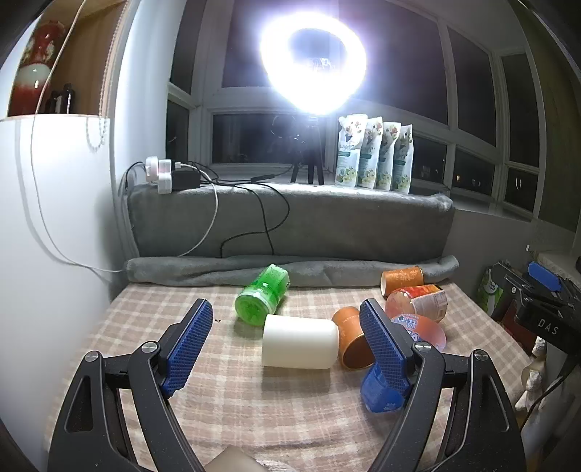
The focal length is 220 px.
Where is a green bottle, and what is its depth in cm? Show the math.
Location: (262, 293)
Opposite edges: (250, 283), (277, 307)
Size in pixels = √((277 − 250)² + (307 − 283)²) = 36 px
Actual size ≈ 5.9 cm
Distance = focal length × actual size / size in pixels = 220 × 5.9 / 36 = 36.1 cm
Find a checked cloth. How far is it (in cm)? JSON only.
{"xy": [225, 399], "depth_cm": 22.1}
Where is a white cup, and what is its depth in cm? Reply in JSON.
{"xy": [299, 342], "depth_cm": 25.5}
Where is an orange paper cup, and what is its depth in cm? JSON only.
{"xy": [351, 338], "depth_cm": 26.4}
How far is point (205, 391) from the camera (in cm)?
22.8
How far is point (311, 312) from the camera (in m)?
0.402
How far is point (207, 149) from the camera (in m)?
1.089
